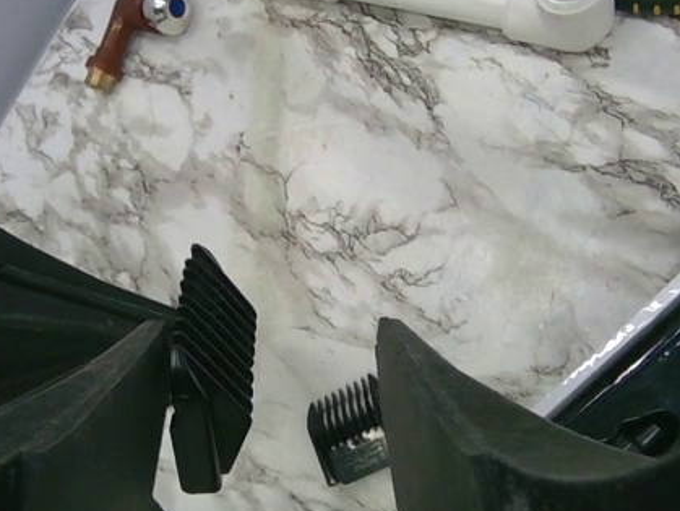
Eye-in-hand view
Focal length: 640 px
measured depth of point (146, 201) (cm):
45.1
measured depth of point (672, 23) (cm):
32.6
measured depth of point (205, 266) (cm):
16.3
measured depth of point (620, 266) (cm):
31.0
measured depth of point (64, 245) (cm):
47.8
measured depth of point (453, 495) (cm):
8.1
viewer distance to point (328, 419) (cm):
34.3
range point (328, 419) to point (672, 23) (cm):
26.7
